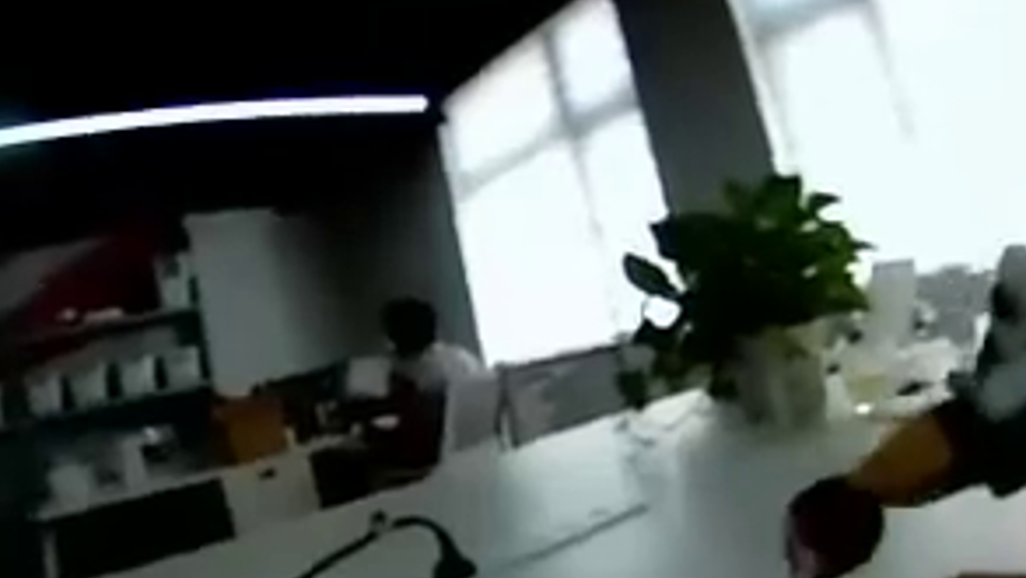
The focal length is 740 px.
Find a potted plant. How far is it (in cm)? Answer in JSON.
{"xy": [765, 264], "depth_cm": 102.8}
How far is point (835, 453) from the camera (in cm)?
73.7
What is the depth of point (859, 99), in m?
2.403
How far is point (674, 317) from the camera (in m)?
1.167
